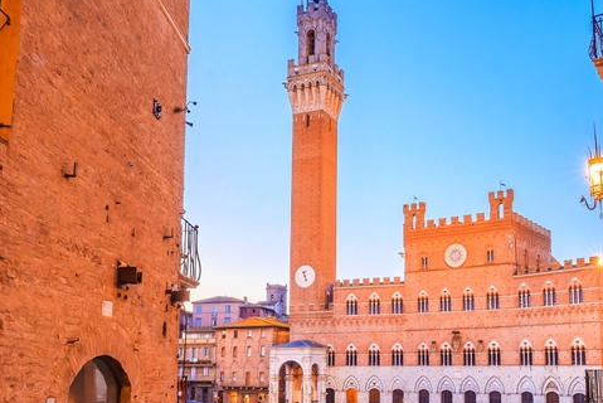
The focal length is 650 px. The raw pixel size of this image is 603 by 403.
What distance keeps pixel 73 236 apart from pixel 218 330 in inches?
2307

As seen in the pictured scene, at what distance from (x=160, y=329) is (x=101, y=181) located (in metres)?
2.46

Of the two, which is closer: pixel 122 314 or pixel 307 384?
pixel 122 314

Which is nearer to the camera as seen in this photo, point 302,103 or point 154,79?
point 154,79

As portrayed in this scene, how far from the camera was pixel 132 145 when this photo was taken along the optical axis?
806 cm

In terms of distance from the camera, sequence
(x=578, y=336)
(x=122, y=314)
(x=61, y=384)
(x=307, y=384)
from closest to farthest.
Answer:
(x=61, y=384)
(x=122, y=314)
(x=578, y=336)
(x=307, y=384)

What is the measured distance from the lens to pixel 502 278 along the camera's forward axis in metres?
47.7

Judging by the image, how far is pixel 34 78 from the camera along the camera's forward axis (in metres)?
5.97

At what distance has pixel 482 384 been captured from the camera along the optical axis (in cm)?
4597

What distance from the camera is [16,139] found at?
5.63m

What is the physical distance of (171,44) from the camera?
31.5 ft

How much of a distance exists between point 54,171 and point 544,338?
43.5 metres

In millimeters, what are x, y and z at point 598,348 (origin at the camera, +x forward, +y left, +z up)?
(41223, -20167, -9988)

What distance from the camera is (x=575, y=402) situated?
40747 millimetres

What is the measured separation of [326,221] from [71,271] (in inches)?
2002

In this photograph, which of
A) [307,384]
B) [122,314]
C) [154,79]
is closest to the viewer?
[122,314]

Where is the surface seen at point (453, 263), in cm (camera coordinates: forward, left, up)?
(5054, -1211, -496)

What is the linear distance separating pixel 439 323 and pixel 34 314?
46.8 meters

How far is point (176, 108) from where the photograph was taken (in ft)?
32.0

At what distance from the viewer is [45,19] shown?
6223 millimetres

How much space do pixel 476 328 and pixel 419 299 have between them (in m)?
5.56

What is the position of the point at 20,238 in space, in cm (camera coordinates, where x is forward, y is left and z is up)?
(553, 209, -31)
